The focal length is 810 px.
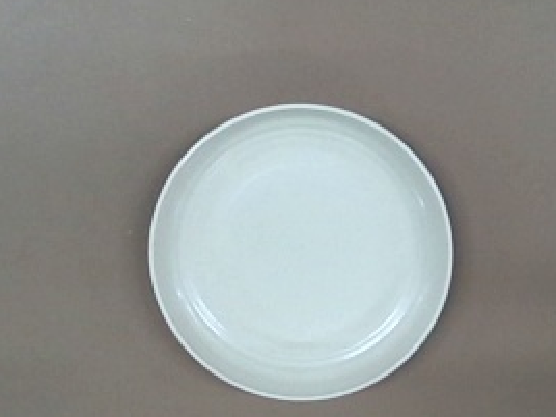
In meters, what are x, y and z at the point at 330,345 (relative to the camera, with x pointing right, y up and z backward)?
(0.037, -0.095, -0.551)

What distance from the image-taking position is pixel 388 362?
21.12 inches

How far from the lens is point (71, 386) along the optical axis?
22.70 inches

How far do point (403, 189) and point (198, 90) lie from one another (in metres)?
0.151

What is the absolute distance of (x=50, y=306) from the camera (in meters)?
0.568

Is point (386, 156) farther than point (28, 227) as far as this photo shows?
No

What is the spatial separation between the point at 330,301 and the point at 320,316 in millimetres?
13

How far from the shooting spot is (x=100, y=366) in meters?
0.573

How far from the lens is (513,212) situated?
0.535 meters

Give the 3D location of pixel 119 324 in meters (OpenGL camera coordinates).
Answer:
(-0.111, -0.082, -0.567)

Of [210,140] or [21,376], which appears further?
[21,376]

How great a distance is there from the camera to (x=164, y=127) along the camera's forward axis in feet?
1.785

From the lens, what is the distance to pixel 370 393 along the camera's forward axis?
561 millimetres

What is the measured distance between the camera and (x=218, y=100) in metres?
0.539

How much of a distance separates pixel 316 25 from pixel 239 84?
63mm

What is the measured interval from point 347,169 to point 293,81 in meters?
0.068

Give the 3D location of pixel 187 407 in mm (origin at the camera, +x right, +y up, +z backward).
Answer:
(-64, -142, -573)

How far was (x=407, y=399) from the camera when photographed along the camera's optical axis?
0.560m

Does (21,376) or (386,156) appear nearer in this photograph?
(386,156)

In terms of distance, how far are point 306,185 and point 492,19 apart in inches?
6.41

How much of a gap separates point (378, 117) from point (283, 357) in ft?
0.579
